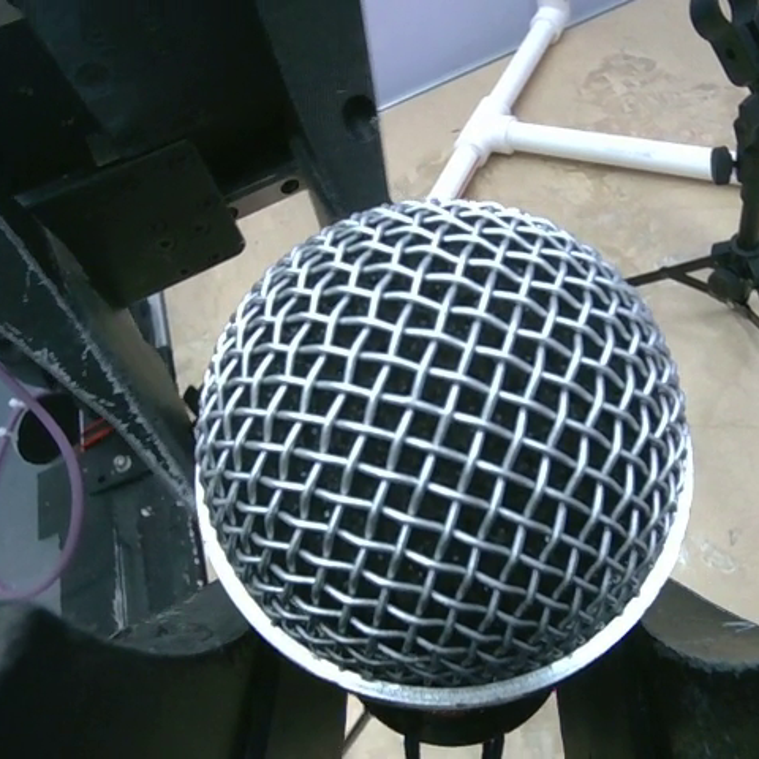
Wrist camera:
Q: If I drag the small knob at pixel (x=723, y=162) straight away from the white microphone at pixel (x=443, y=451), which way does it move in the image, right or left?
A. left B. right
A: B
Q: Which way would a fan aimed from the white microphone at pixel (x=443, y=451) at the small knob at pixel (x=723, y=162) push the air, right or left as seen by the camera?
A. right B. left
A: A
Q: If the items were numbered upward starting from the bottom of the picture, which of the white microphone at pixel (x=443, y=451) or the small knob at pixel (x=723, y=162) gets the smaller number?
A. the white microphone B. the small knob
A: A
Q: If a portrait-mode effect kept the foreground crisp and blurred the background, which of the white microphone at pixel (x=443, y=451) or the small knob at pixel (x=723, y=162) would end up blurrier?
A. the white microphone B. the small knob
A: B
